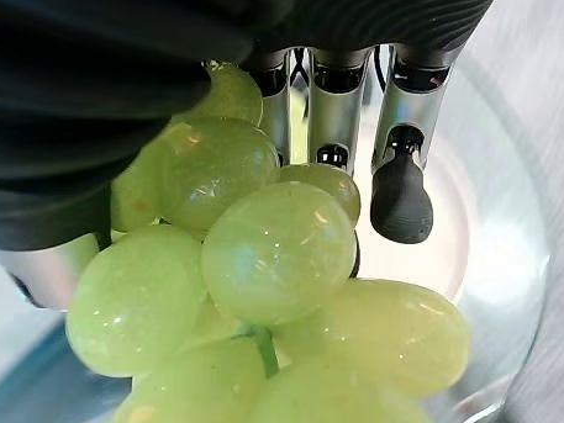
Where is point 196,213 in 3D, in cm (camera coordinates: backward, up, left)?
(-8.8, -0.1, 1.9)

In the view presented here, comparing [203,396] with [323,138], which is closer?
[203,396]

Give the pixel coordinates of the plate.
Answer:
[505,248]

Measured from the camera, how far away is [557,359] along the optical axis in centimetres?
57.4

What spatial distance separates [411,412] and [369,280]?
2.9 centimetres

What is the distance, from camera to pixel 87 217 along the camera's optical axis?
77 mm

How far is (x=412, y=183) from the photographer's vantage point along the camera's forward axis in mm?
126

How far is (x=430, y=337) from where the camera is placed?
82mm

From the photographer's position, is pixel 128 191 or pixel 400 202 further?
pixel 400 202

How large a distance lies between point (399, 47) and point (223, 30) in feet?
0.20

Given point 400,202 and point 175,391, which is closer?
point 175,391

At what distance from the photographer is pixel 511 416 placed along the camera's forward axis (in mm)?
575

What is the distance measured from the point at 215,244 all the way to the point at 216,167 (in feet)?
0.06

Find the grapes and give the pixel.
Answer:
[273,255]

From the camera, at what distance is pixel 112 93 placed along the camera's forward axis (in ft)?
0.18

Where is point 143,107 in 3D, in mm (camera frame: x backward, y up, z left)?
(-57, 14, 19)

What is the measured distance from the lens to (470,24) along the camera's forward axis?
0.09 m

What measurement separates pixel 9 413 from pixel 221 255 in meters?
0.44

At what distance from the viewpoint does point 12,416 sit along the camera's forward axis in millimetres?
374
